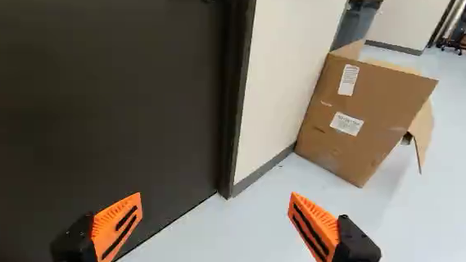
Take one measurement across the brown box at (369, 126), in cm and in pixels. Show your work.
Physical span: about 69.6 cm
Edge pixels: (349, 182), (391, 65)
Span in the image = sqrt((391 - 349)^2 + (182 - 65)^2) = 124 px
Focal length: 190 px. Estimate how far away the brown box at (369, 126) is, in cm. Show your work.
Depth = focal length * physical span / span in the image = 190 * 69.6 / 124 = 106.6 cm
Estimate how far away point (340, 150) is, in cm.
120.8
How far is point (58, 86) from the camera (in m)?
0.447
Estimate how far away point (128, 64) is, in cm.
51.6
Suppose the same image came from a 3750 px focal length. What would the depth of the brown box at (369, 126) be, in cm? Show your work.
Depth = focal length * physical span / span in the image = 3750 * 69.6 / 124 = 2104.8 cm
